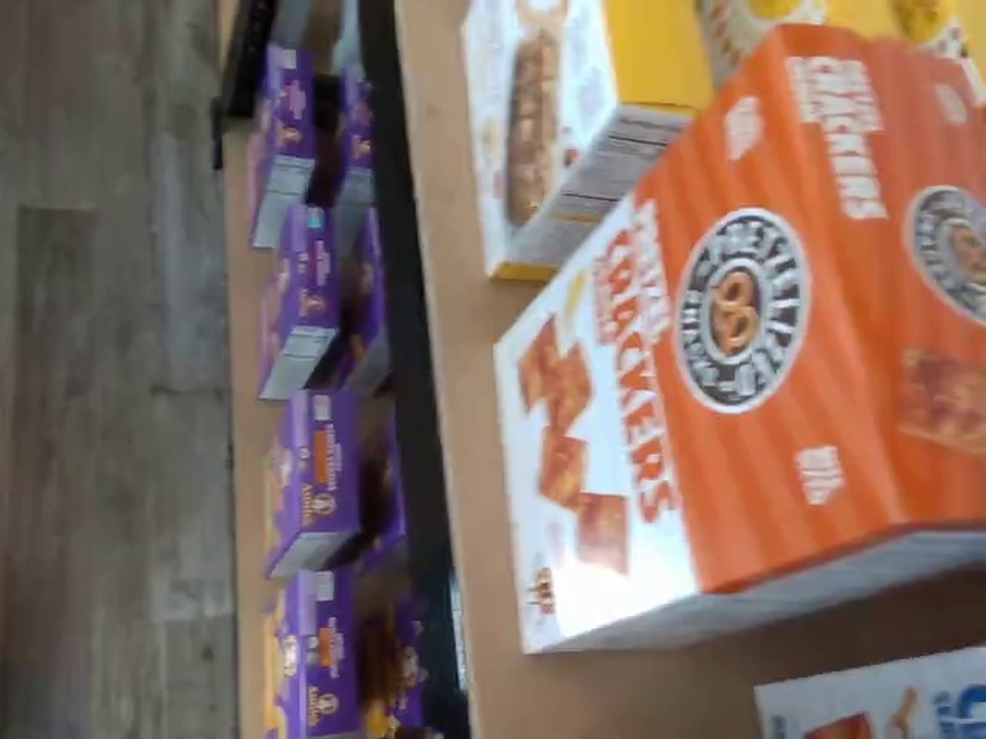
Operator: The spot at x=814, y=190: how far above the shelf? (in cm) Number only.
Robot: 20.8
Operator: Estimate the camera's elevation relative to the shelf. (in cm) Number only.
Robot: 36.2
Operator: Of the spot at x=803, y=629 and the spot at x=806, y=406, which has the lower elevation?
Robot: spot at x=803, y=629
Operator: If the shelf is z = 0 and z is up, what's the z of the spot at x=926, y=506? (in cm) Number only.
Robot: 21.0
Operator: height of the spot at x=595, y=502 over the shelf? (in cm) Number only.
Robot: 7.9
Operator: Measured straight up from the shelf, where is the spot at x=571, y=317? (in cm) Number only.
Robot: 8.0
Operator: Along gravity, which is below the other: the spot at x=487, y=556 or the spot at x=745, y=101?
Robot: spot at x=487, y=556
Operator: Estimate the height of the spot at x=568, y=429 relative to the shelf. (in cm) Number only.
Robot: 6.7
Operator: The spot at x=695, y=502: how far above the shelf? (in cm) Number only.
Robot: 13.7
